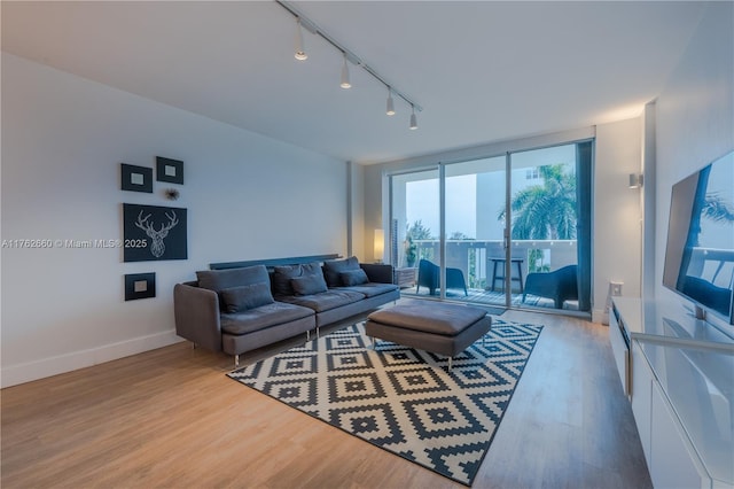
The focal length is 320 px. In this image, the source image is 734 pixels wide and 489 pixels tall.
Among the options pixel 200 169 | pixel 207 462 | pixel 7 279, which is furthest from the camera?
pixel 200 169

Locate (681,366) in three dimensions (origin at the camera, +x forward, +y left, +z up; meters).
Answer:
(1.40, -1.38, -0.54)

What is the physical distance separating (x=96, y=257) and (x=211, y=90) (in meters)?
1.94

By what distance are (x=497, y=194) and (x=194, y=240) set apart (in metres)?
4.42

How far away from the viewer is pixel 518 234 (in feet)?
16.1

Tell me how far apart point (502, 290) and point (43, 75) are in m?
5.93

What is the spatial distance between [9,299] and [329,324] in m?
2.92

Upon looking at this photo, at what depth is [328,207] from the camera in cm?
570

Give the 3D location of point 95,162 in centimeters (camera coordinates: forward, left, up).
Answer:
(299, 255, 77)

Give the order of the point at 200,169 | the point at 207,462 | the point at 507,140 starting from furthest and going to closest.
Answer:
the point at 507,140 → the point at 200,169 → the point at 207,462

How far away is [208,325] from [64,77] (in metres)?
2.53

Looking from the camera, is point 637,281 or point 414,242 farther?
point 414,242

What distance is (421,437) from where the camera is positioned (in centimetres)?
185

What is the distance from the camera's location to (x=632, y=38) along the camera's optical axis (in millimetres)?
2322

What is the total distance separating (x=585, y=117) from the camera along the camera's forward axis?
12.8ft

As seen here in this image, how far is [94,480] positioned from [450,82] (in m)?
3.68

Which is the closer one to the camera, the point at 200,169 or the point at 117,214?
the point at 117,214

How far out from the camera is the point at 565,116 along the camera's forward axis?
3873 mm

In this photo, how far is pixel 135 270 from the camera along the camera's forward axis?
128 inches

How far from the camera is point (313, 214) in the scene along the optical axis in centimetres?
538

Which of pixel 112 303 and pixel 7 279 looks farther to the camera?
pixel 112 303

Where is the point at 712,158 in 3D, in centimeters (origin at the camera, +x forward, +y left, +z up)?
(193, -210, 52)

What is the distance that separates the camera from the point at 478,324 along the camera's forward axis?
10.0 ft
